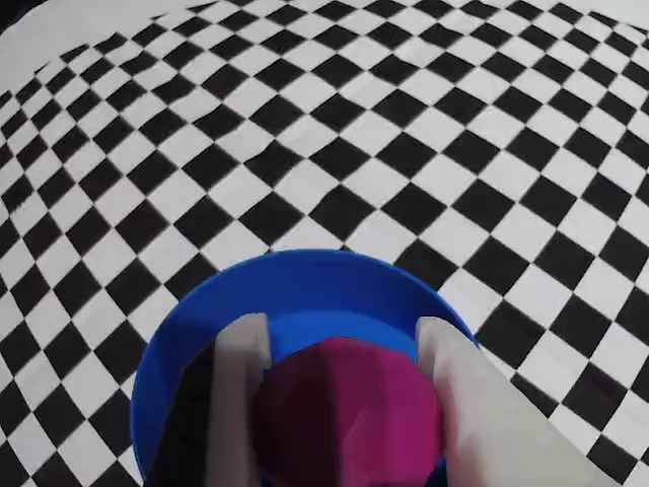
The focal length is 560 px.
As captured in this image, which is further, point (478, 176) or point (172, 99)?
point (172, 99)

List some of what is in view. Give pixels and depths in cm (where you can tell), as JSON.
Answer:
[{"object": "box", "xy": [293, 289], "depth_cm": 18.2}, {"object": "pink ball", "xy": [351, 415]}]

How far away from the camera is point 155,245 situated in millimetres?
216

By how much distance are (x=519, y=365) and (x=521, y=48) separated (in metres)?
0.18

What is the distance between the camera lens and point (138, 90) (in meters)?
0.27

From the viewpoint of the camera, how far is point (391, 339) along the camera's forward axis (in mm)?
192

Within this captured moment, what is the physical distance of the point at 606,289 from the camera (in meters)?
0.20

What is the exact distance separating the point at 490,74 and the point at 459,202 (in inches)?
3.30

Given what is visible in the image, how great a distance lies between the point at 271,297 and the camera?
7.19 inches

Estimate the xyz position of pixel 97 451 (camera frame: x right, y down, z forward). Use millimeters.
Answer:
(-99, 78, 168)

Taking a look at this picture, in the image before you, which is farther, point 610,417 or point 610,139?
point 610,139

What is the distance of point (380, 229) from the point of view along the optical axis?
0.707 ft

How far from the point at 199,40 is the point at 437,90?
0.14 m

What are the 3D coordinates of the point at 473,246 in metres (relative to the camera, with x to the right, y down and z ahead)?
(0.041, 0.002, 0.211)

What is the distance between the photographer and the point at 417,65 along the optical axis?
268 mm

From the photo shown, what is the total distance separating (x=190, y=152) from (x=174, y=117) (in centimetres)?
2.8

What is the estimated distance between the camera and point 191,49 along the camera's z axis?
28.6 centimetres
